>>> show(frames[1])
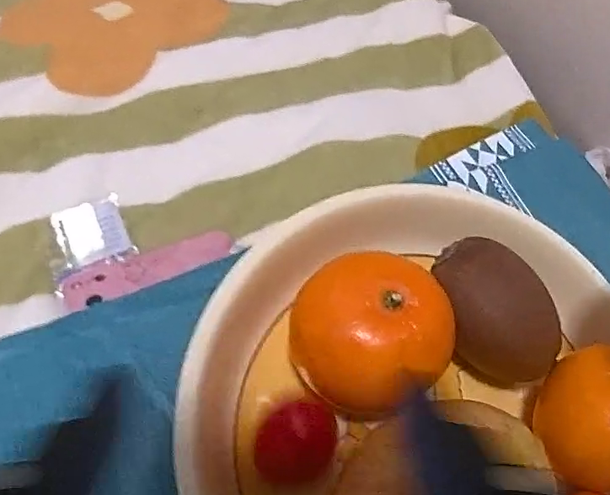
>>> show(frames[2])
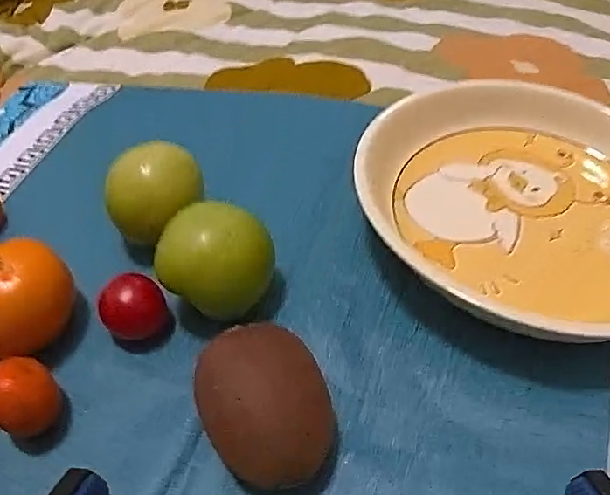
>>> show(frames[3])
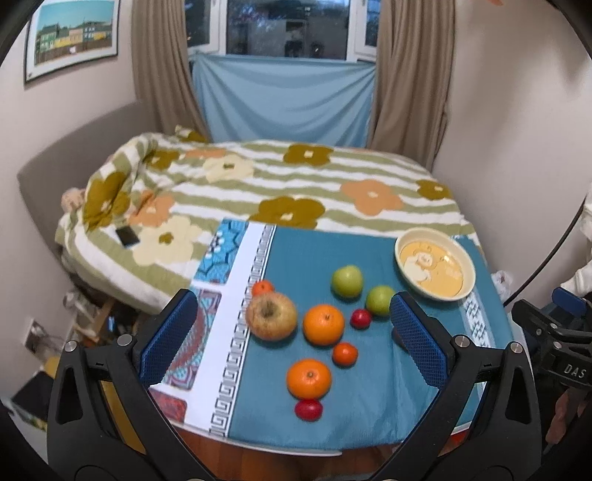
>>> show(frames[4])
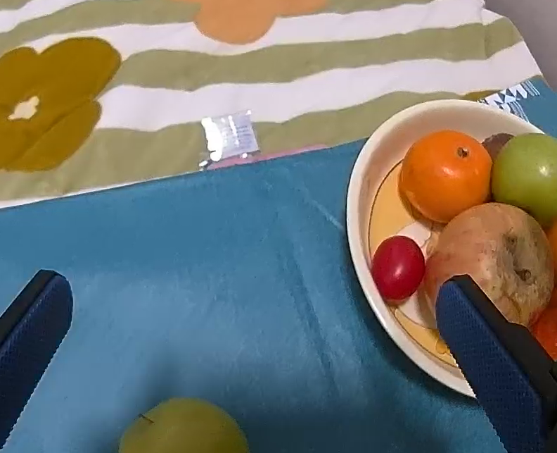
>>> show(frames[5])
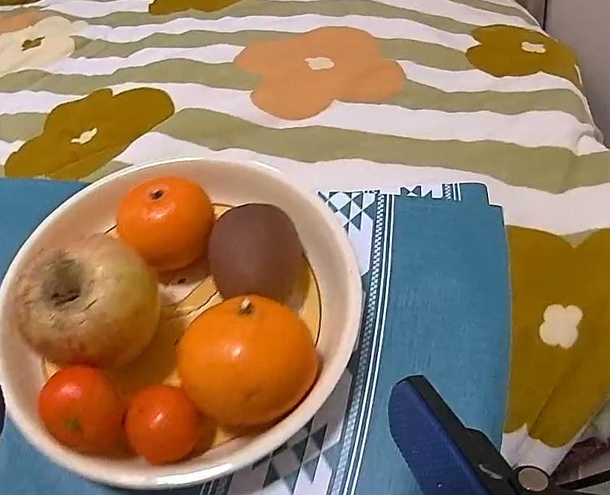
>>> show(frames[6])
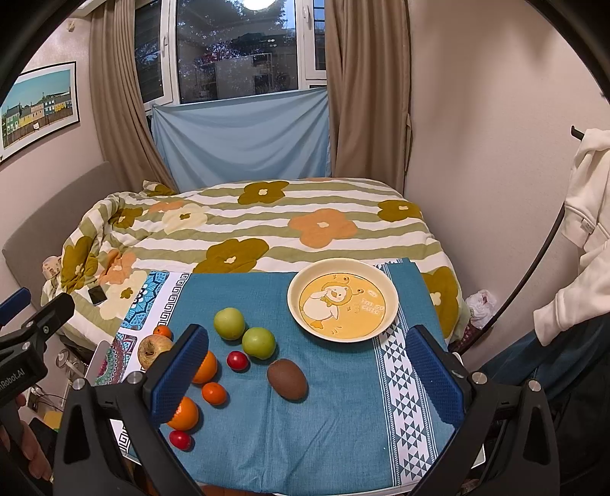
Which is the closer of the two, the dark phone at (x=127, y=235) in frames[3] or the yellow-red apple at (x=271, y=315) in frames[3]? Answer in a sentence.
For the dark phone at (x=127, y=235) in frames[3] versus the yellow-red apple at (x=271, y=315) in frames[3], closer to the camera is the yellow-red apple.

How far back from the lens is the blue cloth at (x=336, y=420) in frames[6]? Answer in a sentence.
The estimated depth of the blue cloth at (x=336, y=420) in frames[6] from the camera is 27.2 cm.

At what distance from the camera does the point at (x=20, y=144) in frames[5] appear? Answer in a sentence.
Looking through the camera, the point at (x=20, y=144) in frames[5] is about 68.2 cm away.

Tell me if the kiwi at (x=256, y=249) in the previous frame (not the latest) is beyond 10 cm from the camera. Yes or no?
yes

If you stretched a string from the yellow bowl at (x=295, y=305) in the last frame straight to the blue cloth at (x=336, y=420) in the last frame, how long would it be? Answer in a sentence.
The Euclidean distance from the yellow bowl at (x=295, y=305) in the last frame to the blue cloth at (x=336, y=420) in the last frame measures 21.1 cm.

